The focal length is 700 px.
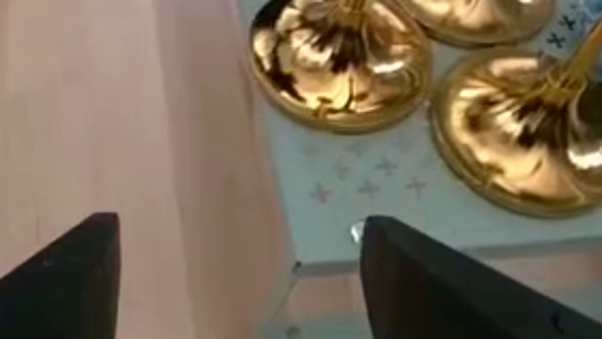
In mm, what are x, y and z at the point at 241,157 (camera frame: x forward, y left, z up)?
(388, 35, 7)

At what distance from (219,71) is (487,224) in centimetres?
22.4

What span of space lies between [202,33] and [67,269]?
1.188 ft

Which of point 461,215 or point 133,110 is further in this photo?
point 133,110

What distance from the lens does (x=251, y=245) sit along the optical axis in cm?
36.3

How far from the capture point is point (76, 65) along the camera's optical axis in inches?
15.75

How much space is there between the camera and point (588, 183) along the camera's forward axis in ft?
0.77

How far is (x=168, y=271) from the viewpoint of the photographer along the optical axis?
0.35 meters

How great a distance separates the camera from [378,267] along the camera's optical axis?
10.3 cm

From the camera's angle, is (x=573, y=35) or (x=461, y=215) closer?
(x=461, y=215)

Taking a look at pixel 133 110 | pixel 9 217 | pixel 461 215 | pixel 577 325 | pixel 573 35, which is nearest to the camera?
pixel 577 325

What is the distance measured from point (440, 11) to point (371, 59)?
3.8 centimetres

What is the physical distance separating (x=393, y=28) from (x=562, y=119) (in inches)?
2.46

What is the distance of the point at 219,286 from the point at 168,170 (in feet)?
0.23

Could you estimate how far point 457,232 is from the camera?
23.0 centimetres

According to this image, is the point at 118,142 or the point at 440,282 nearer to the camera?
the point at 440,282

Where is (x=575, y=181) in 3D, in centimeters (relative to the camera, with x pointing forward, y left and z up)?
(23.4, -8.4, -0.3)

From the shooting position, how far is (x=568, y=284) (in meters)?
0.38

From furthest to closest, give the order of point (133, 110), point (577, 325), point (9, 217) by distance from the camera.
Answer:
point (133, 110)
point (9, 217)
point (577, 325)

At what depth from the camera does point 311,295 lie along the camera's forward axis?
355mm

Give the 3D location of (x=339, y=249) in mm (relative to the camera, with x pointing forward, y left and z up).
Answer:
(221, -11, -24)

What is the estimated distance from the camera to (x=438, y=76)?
258mm

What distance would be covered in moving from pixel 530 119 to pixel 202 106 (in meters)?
0.21
